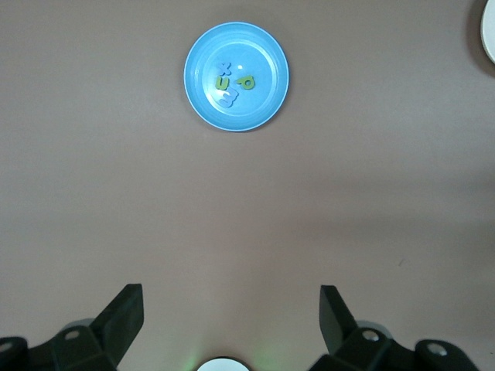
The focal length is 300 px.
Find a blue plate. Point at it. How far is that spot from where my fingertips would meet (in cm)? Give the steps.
Where the fingertips would meet: pixel (231, 302), depth ~ 16.4 cm
Blue plate: pixel (236, 69), depth ~ 58.1 cm
Forward = object depth - fingertip depth = 58.1 - 16.4 = 41.7 cm
Right of the fingertips ~ -1.6 cm
Down from the fingertips ~ -29.3 cm
Total distance = sqrt(forward**2 + right**2 + down**2) = sqrt(41.7**2 + (-1.6)**2 + (-29.3)**2) = 51.0 cm
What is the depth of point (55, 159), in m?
0.627
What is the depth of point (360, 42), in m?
0.571
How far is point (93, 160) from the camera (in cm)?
62.5
